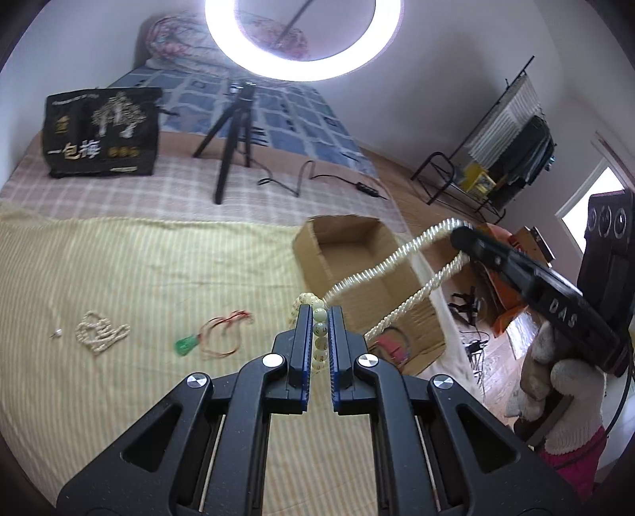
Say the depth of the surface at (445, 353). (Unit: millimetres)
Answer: Approximately 407 millimetres
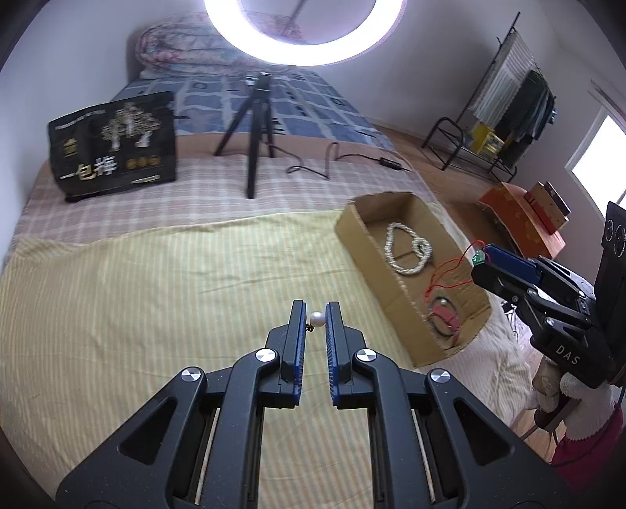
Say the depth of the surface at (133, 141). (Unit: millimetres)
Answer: Approximately 261 millimetres
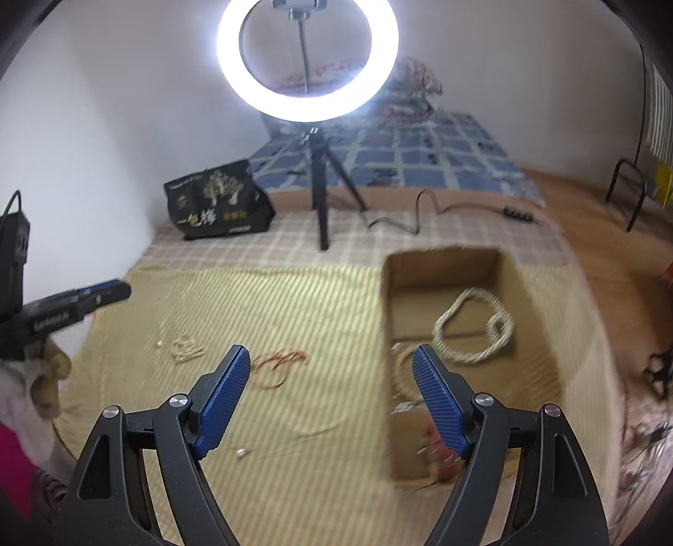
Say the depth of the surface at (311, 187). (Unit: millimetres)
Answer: Approximately 613 millimetres
